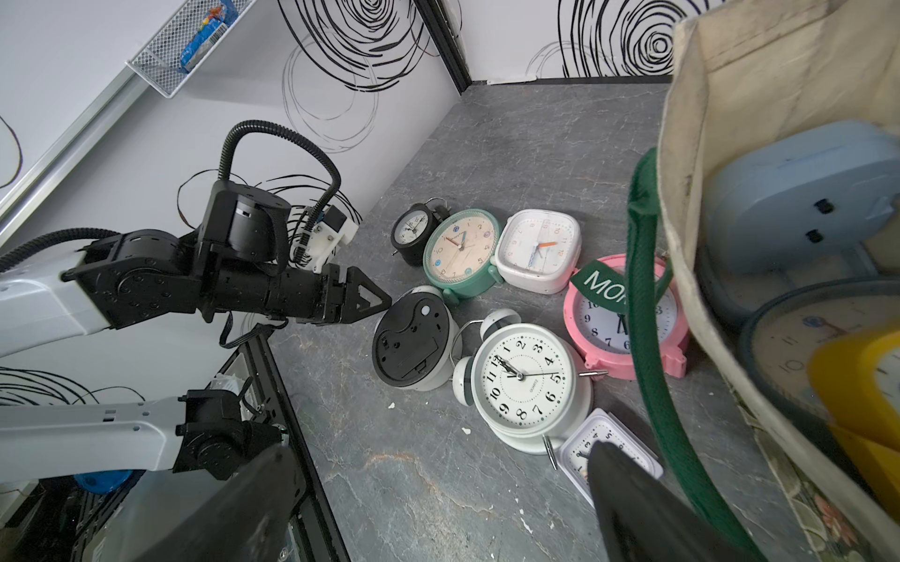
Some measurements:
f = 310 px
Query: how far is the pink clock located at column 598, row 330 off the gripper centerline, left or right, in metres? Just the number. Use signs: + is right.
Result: 0.152
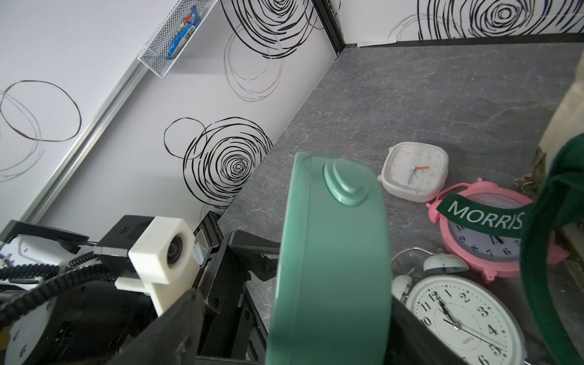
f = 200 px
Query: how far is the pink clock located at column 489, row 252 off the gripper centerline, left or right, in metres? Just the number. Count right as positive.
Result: 0.260
